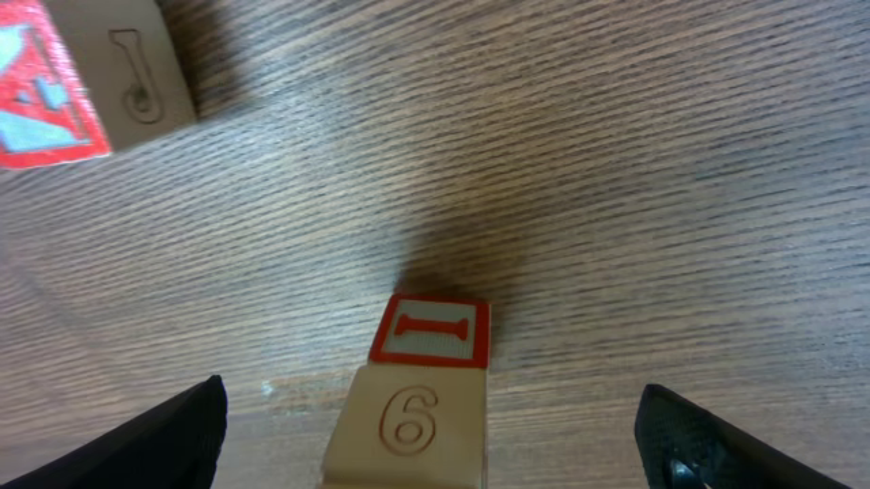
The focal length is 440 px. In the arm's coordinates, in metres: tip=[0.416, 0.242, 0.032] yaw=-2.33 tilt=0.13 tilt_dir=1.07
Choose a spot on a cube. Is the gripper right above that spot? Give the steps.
Cube: pixel (409, 435)
Spot straight below the gripper: (430, 404)
Offset right in the image ≈ -0.004 m
Offset up in the image ≈ -0.001 m
Image right, in the arm's axes = (cos(yaw), sin(yaw)) = (cos(-2.33), sin(-2.33)) = (-0.688, -0.725)
Image up, in the arm's axes = (-sin(yaw), cos(yaw)) = (0.725, -0.688)
Move = offset right × image right + offset up × image up = -0.004 × (-0.688, -0.725) + (-0.001) × (0.725, -0.688) = (0.002, 0.004) m
Goal = tip + move = (0.416, 0.242) + (0.002, 0.004) = (0.418, 0.246) m
Distance to move = √(0.002² + 0.004²) = 0.004 m
Lined up (within 0.02 m)? 0.004 < 0.02, so yes
